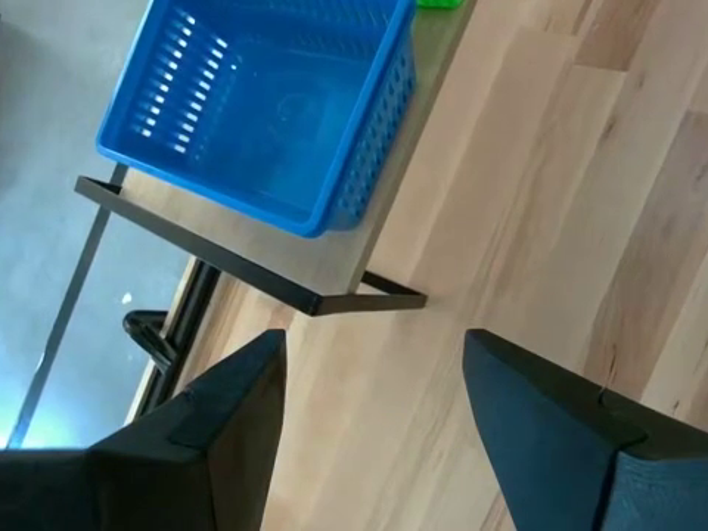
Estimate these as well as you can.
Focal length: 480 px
Q: Is the surface at 16,434 more in the foreground than the blue basket at pixel 263,102? Reply YES or NO.
A: NO.
Q: Is the surface at 499,55 more in the foreground than the surface at 90,46? Reply YES or NO.
A: YES.
Q: Is the surface at 75,354 more in the foreground than the surface at 590,457? Reply YES or NO.
A: NO.
Q: What's the distance from my viewpoint to the surface at 196,384 (inches)?
A: The surface at 196,384 sits 3.0 inches from the camera.
Q: From the camera, how far is the surface at 221,478 (inches)?
A: The depth of the surface at 221,478 is 2.4 inches.
